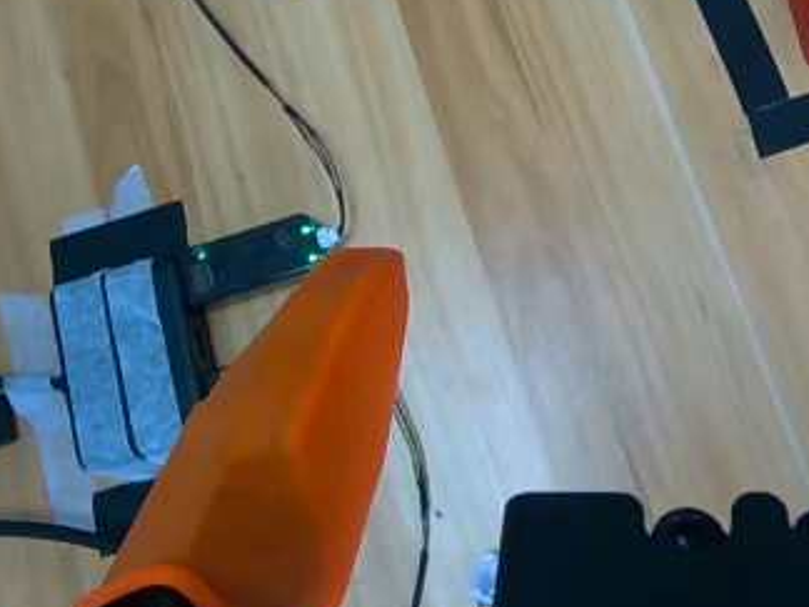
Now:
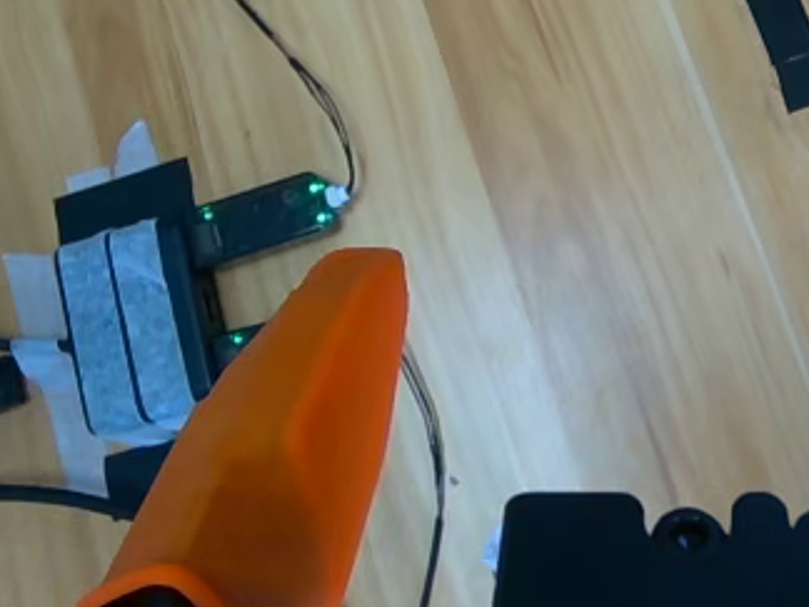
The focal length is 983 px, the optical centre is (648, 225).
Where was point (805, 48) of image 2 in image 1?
[774, 98]
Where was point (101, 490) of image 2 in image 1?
[89, 525]
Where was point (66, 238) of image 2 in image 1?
[61, 278]
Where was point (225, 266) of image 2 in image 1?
[218, 304]
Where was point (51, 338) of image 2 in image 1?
[43, 376]
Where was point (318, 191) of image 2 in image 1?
[309, 232]
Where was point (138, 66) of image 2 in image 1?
[136, 112]
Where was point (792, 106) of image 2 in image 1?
[764, 152]
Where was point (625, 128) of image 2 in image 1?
[605, 173]
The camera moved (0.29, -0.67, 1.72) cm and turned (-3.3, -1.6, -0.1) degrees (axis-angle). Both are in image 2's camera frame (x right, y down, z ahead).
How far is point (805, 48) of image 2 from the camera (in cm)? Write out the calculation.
In image 1: (774, 98)
Lens distortion: small
Corrected for the turn = (774, 98) rotated by (3.3, 1.6, 0.1) degrees = (804, 40)
Disparity in y = 40 − 48 = -8 px, too small to triangulate
Estimated depth ≈ 37.9 cm
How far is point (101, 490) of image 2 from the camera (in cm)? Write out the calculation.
In image 1: (89, 525)
Lens distortion: too large to triangulate
Estimated depth ≈ 36.5 cm
